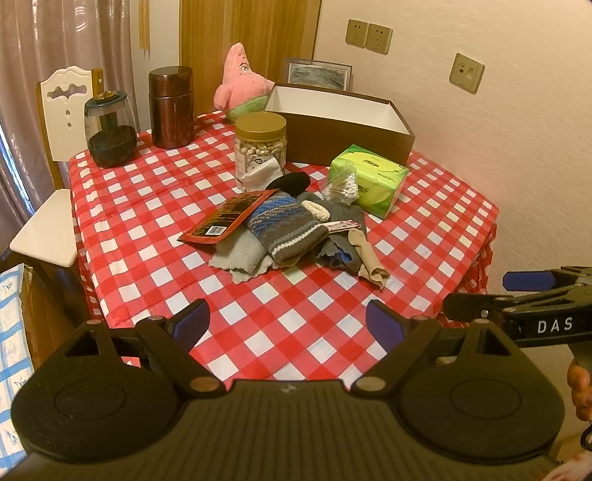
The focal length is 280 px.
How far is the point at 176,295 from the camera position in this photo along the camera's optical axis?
0.359 meters

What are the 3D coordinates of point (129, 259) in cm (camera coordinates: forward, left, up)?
(38.5, 25.8, -3.1)

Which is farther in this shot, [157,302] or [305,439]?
[157,302]

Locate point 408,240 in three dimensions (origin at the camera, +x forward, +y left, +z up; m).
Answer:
(0.496, -0.209, 0.000)

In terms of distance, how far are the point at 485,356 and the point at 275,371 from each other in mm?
286

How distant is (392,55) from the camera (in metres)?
0.678

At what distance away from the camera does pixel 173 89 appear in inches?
20.96

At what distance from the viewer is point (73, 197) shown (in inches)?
18.32

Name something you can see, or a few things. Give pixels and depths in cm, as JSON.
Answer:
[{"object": "green tissue pack", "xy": [368, 180], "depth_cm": 48.7}, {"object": "beige stocking", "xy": [370, 260], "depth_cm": 39.9}, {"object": "striped knit sock", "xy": [286, 231], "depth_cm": 39.6}, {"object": "open brown box", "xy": [345, 127], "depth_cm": 55.7}, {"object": "checked tablecloth", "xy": [151, 207], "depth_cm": 47.2}, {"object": "pink plush star", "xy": [240, 83], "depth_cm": 66.5}]

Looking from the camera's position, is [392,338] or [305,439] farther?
[392,338]

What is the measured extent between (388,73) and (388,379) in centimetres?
89.2

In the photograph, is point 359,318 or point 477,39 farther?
point 477,39

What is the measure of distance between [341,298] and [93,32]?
1.576 meters

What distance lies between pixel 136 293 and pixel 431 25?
907mm

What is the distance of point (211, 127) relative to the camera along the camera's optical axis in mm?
715

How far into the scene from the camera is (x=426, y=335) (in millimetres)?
82

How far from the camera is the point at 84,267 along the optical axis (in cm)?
72.3

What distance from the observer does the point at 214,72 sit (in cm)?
70.6
